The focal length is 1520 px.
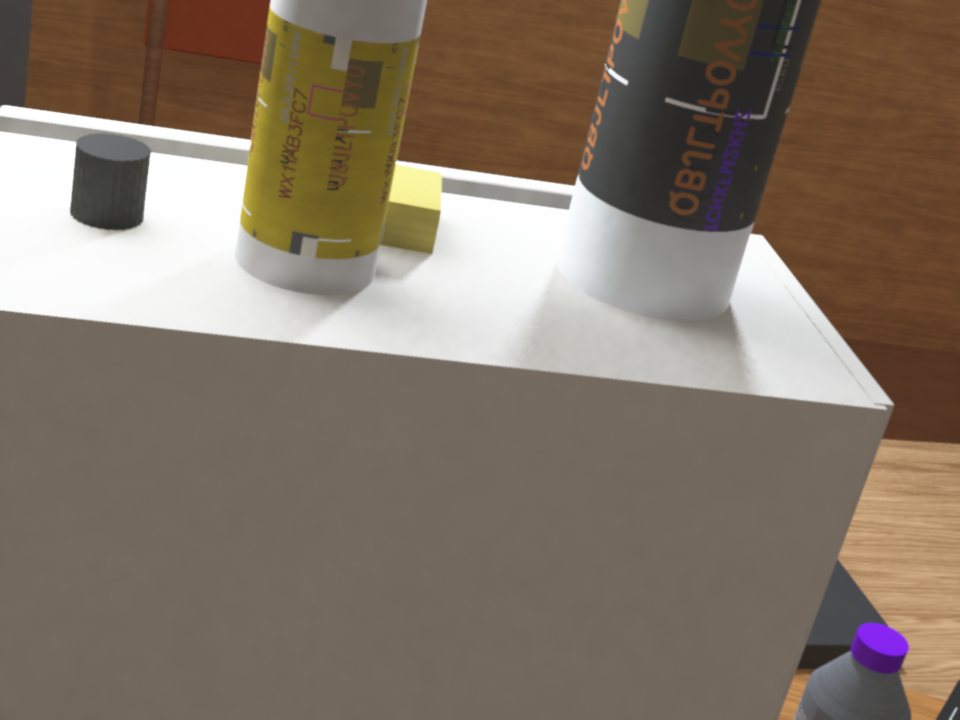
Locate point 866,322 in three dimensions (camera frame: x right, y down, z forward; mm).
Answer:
(970, -94, 3827)

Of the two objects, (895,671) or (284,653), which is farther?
(895,671)

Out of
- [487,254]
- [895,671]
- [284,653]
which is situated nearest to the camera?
[284,653]

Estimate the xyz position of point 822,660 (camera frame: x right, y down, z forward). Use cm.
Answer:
(24.4, 21.4, 108.6)

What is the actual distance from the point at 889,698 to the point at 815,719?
44 mm

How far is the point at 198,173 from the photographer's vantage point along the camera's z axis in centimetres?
66.1

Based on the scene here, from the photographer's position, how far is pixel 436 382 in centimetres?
55.3

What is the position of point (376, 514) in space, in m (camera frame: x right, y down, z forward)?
(-0.039, 0.058, 0.576)

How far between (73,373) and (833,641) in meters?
0.708

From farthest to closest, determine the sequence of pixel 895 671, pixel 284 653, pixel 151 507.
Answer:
pixel 895 671 > pixel 284 653 > pixel 151 507

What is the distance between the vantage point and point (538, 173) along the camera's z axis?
351.1 cm

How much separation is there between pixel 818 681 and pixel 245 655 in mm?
419

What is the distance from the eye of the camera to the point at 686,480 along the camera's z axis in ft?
1.937

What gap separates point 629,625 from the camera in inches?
24.41

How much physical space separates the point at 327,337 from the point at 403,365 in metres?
0.029

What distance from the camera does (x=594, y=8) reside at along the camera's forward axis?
334.7cm

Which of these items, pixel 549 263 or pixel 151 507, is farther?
pixel 549 263

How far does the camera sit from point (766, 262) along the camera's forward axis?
70.7 centimetres

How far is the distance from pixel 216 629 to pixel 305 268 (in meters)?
0.145

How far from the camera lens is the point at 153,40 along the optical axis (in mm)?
2672

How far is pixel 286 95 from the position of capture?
1.789ft

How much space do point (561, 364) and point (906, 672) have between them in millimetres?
652

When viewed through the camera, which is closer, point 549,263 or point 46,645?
point 46,645
